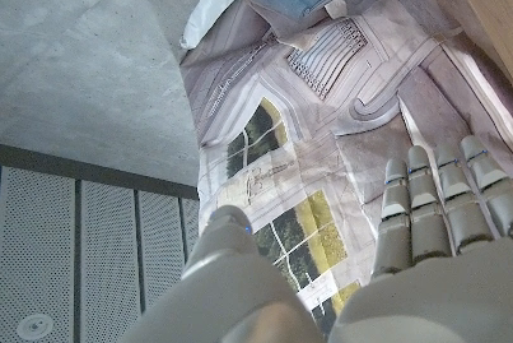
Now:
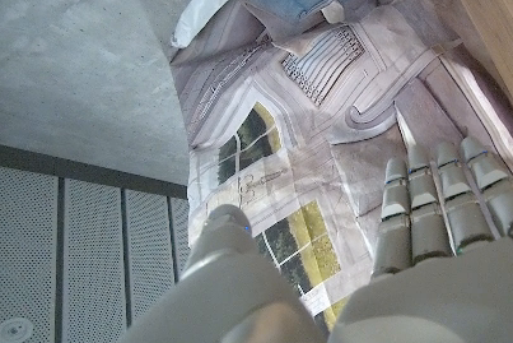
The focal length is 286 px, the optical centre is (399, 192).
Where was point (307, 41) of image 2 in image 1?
[311, 36]
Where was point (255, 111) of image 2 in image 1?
[261, 107]
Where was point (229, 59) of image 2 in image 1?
[236, 57]
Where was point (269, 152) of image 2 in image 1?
[275, 146]
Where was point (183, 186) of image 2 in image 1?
[193, 187]
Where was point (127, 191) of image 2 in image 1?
[141, 193]
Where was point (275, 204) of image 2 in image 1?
[282, 195]
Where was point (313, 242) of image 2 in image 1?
[320, 231]
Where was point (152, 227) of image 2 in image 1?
[164, 227]
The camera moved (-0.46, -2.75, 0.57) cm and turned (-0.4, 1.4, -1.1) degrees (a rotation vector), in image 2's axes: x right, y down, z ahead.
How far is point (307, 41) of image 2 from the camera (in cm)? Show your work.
Same point in image 1: (311, 36)
Lens distortion: small, but non-square pixels can throw off triangulation
Depth by eye ≈ 67.3 cm
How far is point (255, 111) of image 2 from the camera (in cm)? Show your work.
Same point in image 1: (261, 107)
Lens distortion: small, but non-square pixels can throw off triangulation
Depth by eye ≈ 75.5 cm
